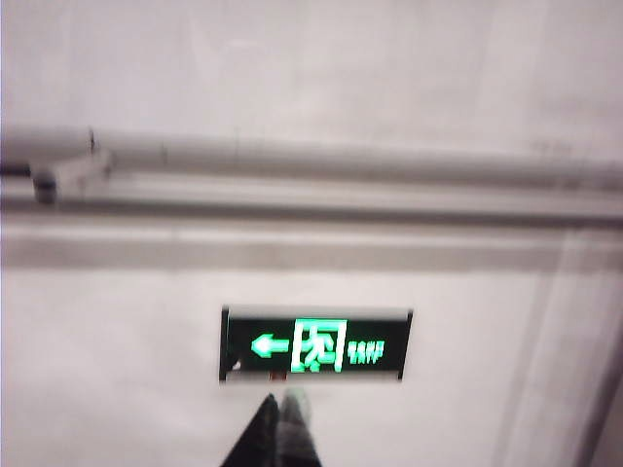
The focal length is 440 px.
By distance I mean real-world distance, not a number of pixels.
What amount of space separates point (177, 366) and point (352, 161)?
12.35 inches

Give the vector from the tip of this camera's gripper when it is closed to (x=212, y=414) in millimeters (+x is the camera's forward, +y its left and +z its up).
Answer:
(462, 122, -192)

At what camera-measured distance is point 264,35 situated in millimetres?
403

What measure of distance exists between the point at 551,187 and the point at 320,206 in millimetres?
267

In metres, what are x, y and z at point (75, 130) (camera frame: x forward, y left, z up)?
(0.415, 0.225, 0.094)

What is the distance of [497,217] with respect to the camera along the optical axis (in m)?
0.456

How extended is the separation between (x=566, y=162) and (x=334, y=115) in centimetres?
26.3

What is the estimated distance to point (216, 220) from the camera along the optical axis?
18.00 inches

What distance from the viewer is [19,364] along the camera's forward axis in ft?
1.622

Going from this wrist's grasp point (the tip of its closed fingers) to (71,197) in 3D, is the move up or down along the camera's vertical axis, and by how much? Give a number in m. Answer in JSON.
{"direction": "up", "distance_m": 0.067}

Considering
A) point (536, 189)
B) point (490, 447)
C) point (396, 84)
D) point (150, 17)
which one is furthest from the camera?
point (490, 447)

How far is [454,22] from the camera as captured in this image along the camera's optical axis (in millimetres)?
419

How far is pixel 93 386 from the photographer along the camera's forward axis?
519 mm

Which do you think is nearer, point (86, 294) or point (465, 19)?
point (465, 19)

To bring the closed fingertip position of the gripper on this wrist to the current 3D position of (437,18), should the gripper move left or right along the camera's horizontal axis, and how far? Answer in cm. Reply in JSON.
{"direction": "right", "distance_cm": 12.1}

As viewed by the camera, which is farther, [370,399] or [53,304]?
[370,399]

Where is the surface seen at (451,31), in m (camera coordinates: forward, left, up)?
(0.422, -0.127, 0.190)

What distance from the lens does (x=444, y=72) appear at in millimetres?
435

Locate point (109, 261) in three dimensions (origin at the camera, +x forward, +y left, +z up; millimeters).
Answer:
(458, 214, -30)

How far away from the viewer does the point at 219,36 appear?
39.9 cm

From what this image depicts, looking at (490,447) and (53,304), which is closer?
(53,304)

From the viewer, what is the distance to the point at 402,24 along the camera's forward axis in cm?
41.4

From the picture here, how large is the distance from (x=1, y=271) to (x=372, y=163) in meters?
0.390

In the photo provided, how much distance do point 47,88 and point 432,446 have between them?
64.2 centimetres

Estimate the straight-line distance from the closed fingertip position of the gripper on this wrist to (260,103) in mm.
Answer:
370

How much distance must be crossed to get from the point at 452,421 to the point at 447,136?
404mm

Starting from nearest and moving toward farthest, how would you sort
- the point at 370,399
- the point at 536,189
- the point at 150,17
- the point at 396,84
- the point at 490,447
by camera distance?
the point at 150,17 → the point at 396,84 → the point at 536,189 → the point at 370,399 → the point at 490,447
